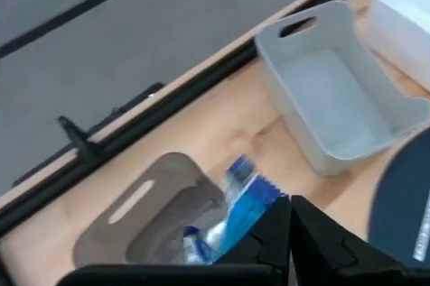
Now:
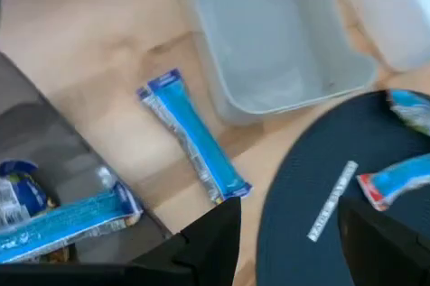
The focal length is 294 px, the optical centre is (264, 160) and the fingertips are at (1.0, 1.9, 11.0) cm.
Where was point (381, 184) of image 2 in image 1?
out of view
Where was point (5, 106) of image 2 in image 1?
[177, 190]
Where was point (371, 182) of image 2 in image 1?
out of view
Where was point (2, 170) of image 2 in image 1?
[185, 232]
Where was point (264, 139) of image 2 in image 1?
[352, 184]
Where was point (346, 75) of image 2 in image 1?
[408, 117]
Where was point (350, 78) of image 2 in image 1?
[413, 118]
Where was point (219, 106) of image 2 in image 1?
[316, 163]
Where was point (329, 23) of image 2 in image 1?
[382, 83]
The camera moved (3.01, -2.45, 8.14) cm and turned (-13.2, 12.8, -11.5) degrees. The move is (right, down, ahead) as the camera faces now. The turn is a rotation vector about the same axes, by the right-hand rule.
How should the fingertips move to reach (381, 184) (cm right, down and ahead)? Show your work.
Same point in image 1: out of view, so can't triangulate
Depth by eye ≈ 31.8 cm
Right of the camera = (x - centre x) * depth / focal length = (381 - 264) * 31.8 / 294 = 12.7 cm
Down from the camera = (y - centre y) * depth / focal length = (184 - 160) * 31.8 / 294 = 2.6 cm
Offset = (right, down, depth) - fingertips = (12.7, 2.6, 31.8) - (1.0, 1.9, 11.0) = (11.7, 0.7, 20.8) cm
Would closing now pinch that exact spot? no
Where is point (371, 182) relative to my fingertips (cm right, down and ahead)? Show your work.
Same point in image 1: out of view, so can't triangulate
Depth by eye ≈ 31.9 cm
Right of the camera = (x - centre x) * depth / focal length = (371 - 264) * 31.9 / 294 = 11.6 cm
Down from the camera = (y - centre y) * depth / focal length = (182 - 160) * 31.9 / 294 = 2.4 cm
Offset = (right, down, depth) - fingertips = (11.6, 2.4, 31.9) - (1.0, 1.9, 11.0) = (10.6, 0.5, 20.9) cm
Would closing now pinch that exact spot? no
